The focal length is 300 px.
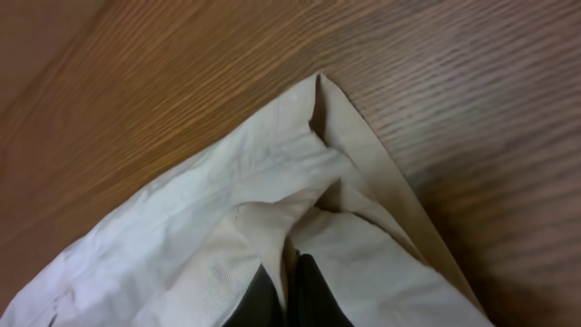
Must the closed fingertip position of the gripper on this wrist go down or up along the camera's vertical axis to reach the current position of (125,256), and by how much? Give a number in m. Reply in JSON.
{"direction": "down", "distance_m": 0.054}

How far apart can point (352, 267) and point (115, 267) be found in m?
0.231

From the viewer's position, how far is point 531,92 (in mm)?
144

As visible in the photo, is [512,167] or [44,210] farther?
[44,210]

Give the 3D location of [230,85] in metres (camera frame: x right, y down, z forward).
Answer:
(-0.044, -0.059, 0.226)

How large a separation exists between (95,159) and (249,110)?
197 mm

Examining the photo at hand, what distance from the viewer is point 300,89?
193mm

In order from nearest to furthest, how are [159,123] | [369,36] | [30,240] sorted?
[369,36] < [159,123] < [30,240]

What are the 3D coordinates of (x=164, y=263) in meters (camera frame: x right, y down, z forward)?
(-0.106, 0.088, 0.253)

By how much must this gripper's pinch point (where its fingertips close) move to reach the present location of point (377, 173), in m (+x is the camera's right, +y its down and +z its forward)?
(0.054, -0.028, 0.084)

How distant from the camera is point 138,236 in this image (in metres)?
0.269

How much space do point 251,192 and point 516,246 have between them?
160mm

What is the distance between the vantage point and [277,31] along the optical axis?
0.206 meters

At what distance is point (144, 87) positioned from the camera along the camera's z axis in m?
0.269

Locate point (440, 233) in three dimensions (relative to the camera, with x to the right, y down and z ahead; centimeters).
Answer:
(8.6, 4.0, 16.4)

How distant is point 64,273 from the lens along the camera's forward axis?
0.326 metres

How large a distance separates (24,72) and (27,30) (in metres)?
0.074

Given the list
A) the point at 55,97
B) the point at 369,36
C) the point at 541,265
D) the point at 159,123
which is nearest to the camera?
the point at 541,265

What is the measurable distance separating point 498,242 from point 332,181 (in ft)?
0.310

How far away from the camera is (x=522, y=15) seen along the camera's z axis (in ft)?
0.475

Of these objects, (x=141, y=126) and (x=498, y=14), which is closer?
(x=498, y=14)

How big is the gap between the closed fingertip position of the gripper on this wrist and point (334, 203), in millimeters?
100

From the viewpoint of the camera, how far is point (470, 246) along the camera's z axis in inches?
6.21

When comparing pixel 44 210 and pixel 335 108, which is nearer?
pixel 335 108

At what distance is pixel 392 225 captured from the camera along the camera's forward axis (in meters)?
0.174

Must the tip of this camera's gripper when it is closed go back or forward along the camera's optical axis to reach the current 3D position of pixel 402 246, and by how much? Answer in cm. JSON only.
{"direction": "forward", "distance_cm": 7.7}

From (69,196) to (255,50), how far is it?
0.281 m
